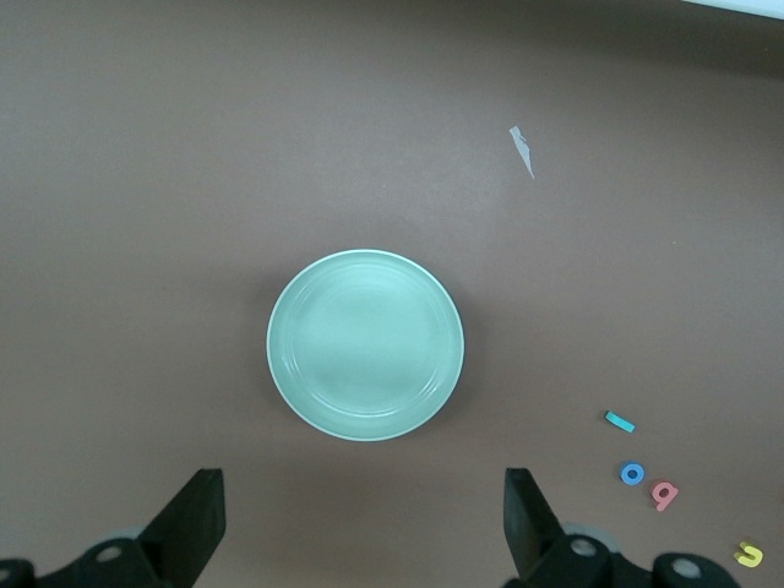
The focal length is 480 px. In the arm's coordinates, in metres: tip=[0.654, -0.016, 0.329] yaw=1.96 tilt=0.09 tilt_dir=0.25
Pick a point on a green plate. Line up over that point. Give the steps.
Green plate: pixel (365, 331)
Going straight down, the gripper lands at: (389, 303)
Gap right in the image ≈ -0.026 m
Gap up in the image ≈ -0.029 m
Image right, in the arm's axes = (cos(yaw), sin(yaw)) = (cos(1.96), sin(1.96)) = (-0.379, 0.925)
Image up, in the arm's axes = (-sin(yaw), cos(yaw)) = (-0.925, -0.379)
Move = gap right * image right + gap up * image up = -0.026 * (-0.379, 0.925) + (-0.029) * (-0.925, -0.379) = (0.037, -0.013) m
New position = tip + move = (0.654, -0.016) + (0.037, -0.013) = (0.691, -0.029) m
Length of the move = sqrt(0.037^2 + (-0.013)^2) = 0.039 m
Lined up already (within 0.02 m)? 0.039 >= 0.02, so no
